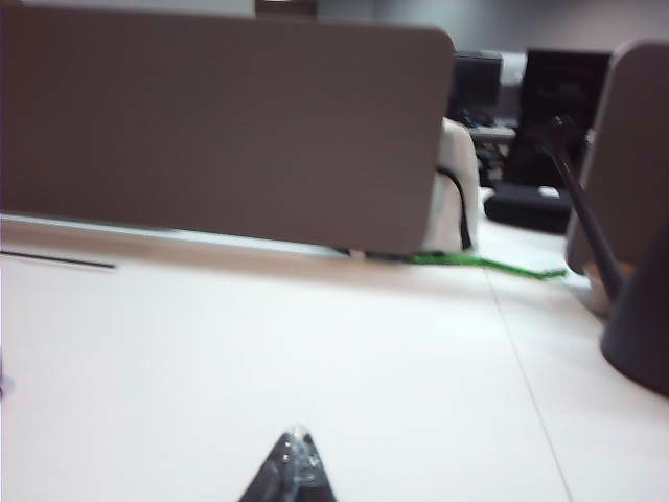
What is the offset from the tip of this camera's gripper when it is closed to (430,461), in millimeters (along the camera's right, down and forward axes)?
(75, 120, 259)

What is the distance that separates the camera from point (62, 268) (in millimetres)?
641

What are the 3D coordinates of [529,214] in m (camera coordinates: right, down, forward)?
(0.406, -0.074, 1.025)

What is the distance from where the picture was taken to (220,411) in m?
0.39

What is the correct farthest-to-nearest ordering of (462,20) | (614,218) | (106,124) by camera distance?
1. (462,20)
2. (106,124)
3. (614,218)

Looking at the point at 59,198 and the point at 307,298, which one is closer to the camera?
the point at 307,298

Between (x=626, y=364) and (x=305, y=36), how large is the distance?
547 mm

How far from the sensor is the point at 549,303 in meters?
0.65

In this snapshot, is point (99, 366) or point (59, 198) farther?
point (59, 198)

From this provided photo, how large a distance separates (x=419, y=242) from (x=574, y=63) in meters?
2.79

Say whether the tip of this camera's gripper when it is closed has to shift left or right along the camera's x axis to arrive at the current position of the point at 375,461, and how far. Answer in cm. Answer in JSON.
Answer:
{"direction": "right", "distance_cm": 3.5}

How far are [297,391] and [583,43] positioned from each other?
4.87 metres

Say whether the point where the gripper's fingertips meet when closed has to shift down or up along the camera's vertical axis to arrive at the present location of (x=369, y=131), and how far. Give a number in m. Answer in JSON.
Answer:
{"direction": "up", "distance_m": 0.204}

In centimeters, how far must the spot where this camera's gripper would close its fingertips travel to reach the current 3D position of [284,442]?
26.7

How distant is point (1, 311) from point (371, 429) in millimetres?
426

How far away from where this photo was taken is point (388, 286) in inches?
26.14

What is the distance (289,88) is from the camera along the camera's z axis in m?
0.66

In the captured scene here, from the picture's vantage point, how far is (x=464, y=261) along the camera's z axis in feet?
2.52

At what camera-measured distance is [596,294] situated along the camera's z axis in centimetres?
63.5

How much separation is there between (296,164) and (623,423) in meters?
0.50

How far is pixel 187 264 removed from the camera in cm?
69.0

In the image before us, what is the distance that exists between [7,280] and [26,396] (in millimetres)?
269

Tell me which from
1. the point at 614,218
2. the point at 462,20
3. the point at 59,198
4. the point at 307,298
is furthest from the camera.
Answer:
the point at 462,20

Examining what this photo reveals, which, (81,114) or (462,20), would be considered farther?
(462,20)

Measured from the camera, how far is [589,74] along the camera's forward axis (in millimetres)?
2869

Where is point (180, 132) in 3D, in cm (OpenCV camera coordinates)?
(-23.7, -17.3, 70.5)

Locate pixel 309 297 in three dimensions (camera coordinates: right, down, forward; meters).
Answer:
(-0.039, 0.062, 0.612)
